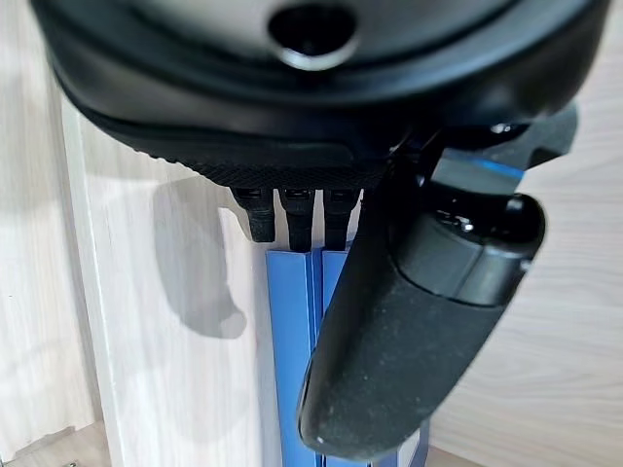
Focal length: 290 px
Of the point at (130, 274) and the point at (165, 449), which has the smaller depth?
The point at (130, 274).

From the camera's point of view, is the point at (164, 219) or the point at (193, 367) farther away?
The point at (193, 367).

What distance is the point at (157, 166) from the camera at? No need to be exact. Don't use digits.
Fourteen centimetres.

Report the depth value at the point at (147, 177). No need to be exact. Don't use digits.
Fourteen centimetres.

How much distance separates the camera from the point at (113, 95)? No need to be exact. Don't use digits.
Five centimetres.

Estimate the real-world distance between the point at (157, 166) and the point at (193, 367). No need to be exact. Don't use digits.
Twelve centimetres.

